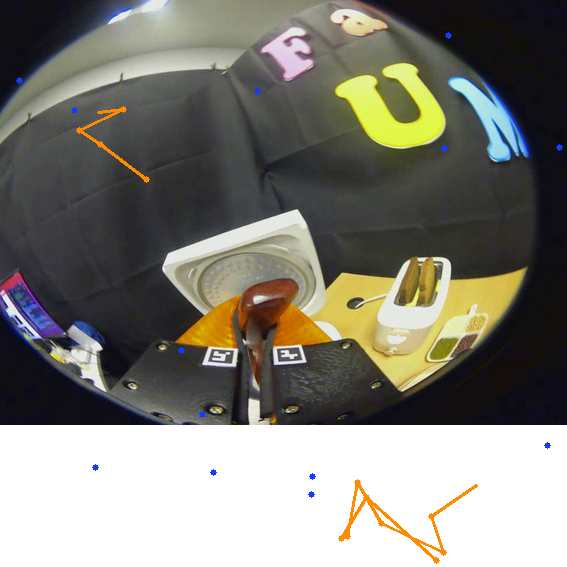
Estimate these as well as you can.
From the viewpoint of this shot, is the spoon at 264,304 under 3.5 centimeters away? No.
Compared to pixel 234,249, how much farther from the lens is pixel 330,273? 49.5 centimeters.
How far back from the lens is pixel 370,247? 61.3 centimeters.
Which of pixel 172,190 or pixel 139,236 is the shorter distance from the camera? Pixel 139,236.
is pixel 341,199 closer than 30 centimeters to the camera No.
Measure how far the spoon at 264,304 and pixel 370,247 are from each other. 62.5 centimeters.
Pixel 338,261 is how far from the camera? 69.7 centimeters.
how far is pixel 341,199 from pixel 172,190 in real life 65.0 centimeters.
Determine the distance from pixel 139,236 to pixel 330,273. 78.4 centimeters.
